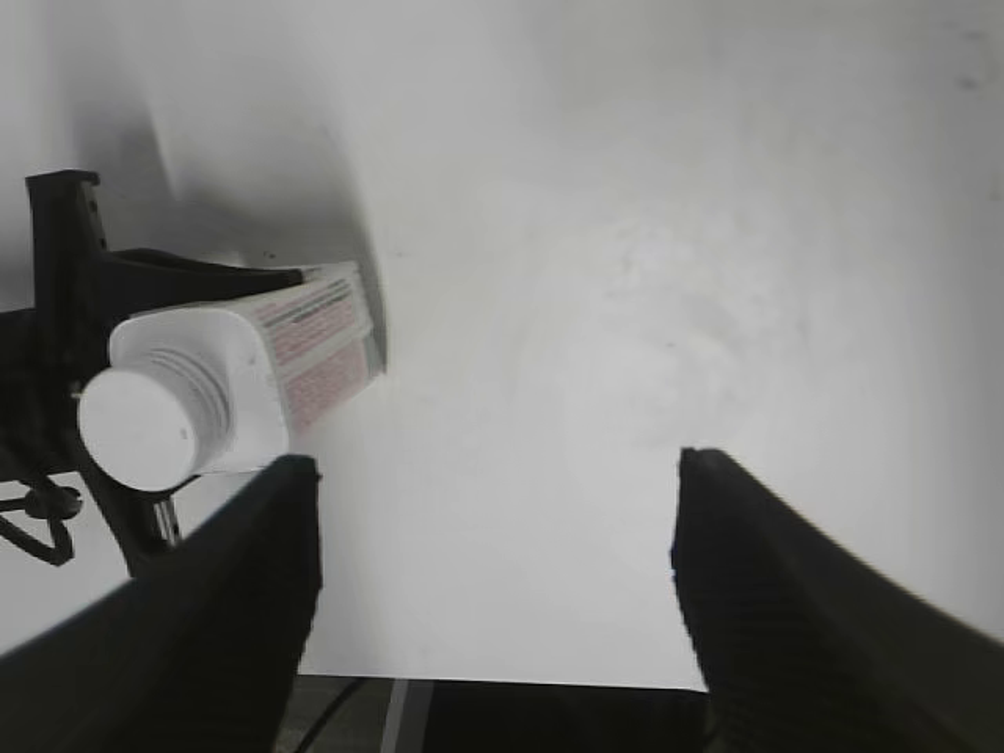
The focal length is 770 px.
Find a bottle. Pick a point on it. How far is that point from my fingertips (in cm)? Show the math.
Where the fingertips would meet: pixel (498, 509), depth: about 12.1 cm
Bottle: pixel (210, 388), depth: about 23.9 cm
Forward = object depth - fingertip depth = 23.9 - 12.1 = 11.8 cm
Right of the fingertips: about -9.0 cm
Down from the fingertips: about -1.3 cm
Straight-line distance = sqrt(forward^2 + right^2 + down^2) = sqrt(11.8^2 + (-9.0)^2 + (-1.3)^2) = 14.9 cm
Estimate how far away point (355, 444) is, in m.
0.363
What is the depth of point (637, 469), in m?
0.328
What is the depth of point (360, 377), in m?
0.316
